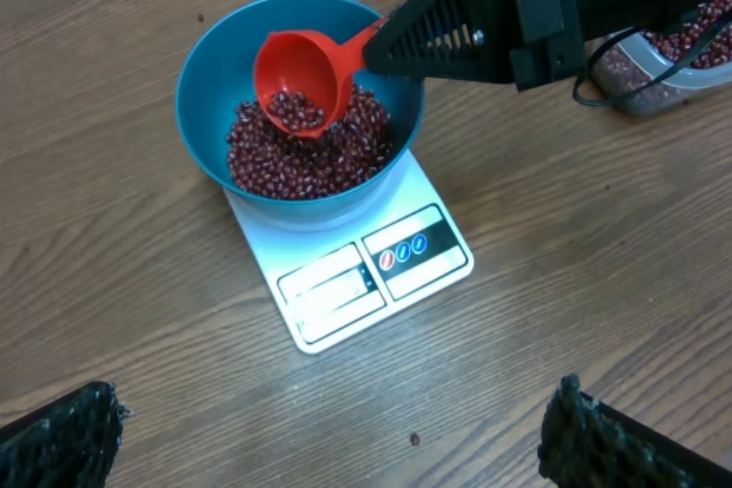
From the tips of the fingers, how far is it to the scale at pixel (370, 277)? Answer in centimeters. Leave out the unit.
Answer: 25.2
From the tips of the fingers, how far is it to the scoop at pixel (303, 76)? Answer in centimeters. Leave out the unit.
Answer: 24.2
From the tips of the fingers, how far is it to the bowl at pixel (206, 83)? Answer in centimeters. Leave out the unit.
Answer: 29.6
